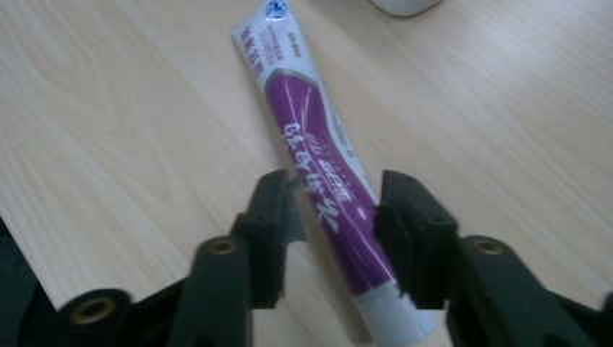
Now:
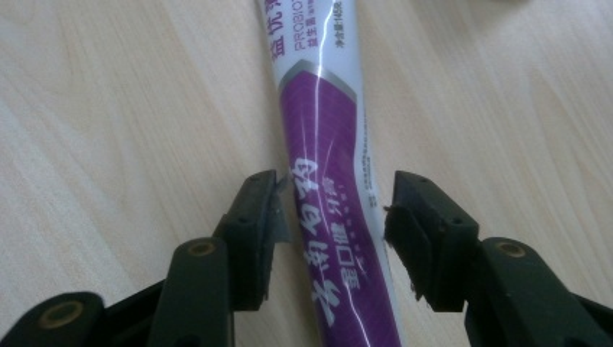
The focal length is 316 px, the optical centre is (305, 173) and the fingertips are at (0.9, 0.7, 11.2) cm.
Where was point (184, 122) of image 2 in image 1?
[204, 137]
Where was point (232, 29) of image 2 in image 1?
[226, 74]
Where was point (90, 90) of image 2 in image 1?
[136, 128]
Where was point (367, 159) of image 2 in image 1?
[339, 127]
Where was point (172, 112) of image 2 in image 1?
[194, 131]
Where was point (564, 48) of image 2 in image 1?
[469, 40]
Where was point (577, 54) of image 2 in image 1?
[482, 43]
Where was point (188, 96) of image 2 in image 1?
[204, 119]
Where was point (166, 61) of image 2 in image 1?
[185, 101]
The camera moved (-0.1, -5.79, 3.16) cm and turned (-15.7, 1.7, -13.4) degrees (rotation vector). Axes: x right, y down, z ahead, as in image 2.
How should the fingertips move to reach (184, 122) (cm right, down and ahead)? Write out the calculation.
Match in image 1: (204, 137)
Lens distortion: small
Without the rotation = (204, 137) rotated by (15.7, -1.7, 13.4) degrees = (208, 17)
Shift in y = 17 − 122 = -105 px
Pixels from centre = 17 − 173 = -156 px
Depth = (focal length × move down − pixels from centre × move ahead) ÷ shift = (316 × (-5.79) − (-156) × 3.16) ÷ (-105) = (-1829.64 − (-492.96)) ÷ (-105) = -1336.68 ÷ (-105) = 12.7 cm
Right of the camera = (x − centre x) × depth ÷ focal length = (184 − 305) × 12.7 ÷ 316 = -4.9 cm
Down from the camera = (y − centre y) × depth ÷ focal length = (122 − 173) × 12.7 ÷ 316 = -2.0 cm
Offset = (right, down, depth) − fingertips = (-4.9, -2.0, 12.7) − (0.9, 0.7, 11.2) = (-5.8, -2.7, 1.5) cm
Would the fingertips close on that exact spot? no
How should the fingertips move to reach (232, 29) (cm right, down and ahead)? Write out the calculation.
Match in image 1: (226, 74)
Lens distortion: small
Without the rotation = (226, 74) rotated by (15.7, -1.7, 13.4) degrees = (244, -54)
Shift in y = -54 − 29 = -83 px
Pixels from centre = -54 − 173 = -227 px
Depth = (focal length × move down − pixels from centre × move ahead) ÷ shift = (316 × (-5.79) − (-227) × 3.16) ÷ (-83) = (-1829.64 − (-717.32)) ÷ (-83) = -1112.32 ÷ (-83) = 13.4 cm
Right of the camera = (x − centre x) × depth ÷ focal length = (232 − 305) × 13.4 ÷ 316 = -3.1 cm
Down from the camera = (y − centre y) × depth ÷ focal length = (29 − 173) × 13.4 ÷ 316 = -6.1 cm
Offset = (right, down, depth) − fingertips = (-3.1, -6.1, 13.4) − (0.9, 0.7, 11.2) = (-4.0, -6.8, 2.2) cm
Would the fingertips close on that exact spot? no
